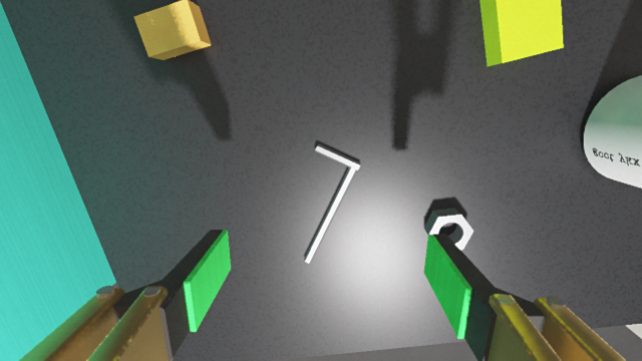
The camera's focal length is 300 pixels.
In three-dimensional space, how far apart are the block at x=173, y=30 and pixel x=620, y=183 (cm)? 30.4 centimetres
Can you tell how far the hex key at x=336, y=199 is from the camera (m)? 0.214 metres
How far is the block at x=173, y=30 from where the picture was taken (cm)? 18.3 centimetres
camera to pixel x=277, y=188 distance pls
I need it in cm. 22.1 centimetres
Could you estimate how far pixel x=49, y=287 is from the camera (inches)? 15.8 inches
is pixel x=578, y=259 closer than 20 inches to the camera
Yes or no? Yes
